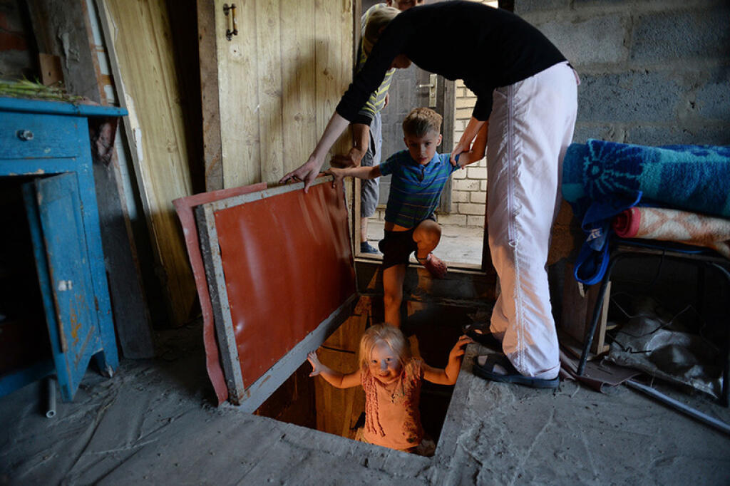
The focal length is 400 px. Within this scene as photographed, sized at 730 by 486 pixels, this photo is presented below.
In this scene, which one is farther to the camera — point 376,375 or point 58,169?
point 376,375

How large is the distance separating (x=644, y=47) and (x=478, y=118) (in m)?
0.87

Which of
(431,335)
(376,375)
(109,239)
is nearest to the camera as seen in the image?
(109,239)

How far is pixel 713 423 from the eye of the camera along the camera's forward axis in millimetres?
1437

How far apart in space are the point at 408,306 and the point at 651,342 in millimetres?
1534

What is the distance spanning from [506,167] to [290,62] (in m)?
1.66

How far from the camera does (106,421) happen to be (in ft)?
5.12

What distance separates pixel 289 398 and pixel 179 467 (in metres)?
2.02

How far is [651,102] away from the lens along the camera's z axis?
207 centimetres

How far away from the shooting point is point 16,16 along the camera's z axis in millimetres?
2129

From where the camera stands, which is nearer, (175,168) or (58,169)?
(58,169)

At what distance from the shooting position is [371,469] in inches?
50.9

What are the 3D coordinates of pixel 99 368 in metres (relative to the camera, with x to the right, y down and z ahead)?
(-1.24, 0.59, 1.88)

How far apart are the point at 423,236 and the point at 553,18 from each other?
54.1 inches

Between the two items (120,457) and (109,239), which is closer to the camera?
(120,457)

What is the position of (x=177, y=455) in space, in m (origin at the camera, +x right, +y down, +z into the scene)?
(-0.64, 0.73, 1.37)

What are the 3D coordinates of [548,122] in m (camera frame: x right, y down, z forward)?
(0.71, -0.46, 1.55)

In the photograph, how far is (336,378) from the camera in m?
2.53

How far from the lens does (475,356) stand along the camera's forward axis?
6.36 ft

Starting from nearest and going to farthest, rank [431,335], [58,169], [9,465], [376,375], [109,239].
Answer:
1. [9,465]
2. [58,169]
3. [109,239]
4. [376,375]
5. [431,335]

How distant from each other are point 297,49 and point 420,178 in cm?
114

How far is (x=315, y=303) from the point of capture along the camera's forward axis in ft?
7.66

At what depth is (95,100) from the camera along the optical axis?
212 cm
